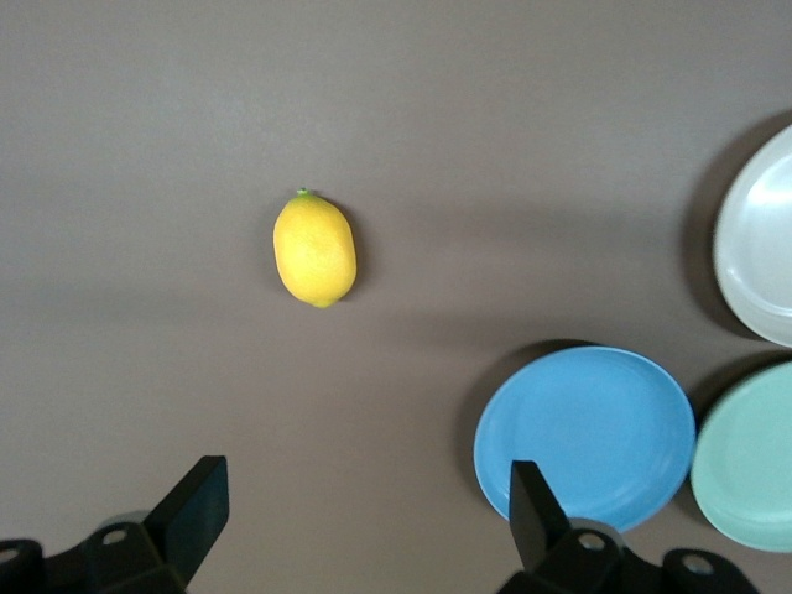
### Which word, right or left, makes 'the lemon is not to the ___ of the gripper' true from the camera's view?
Right

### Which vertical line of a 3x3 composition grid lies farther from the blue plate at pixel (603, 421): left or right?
Left

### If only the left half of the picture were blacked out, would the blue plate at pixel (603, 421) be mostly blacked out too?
No

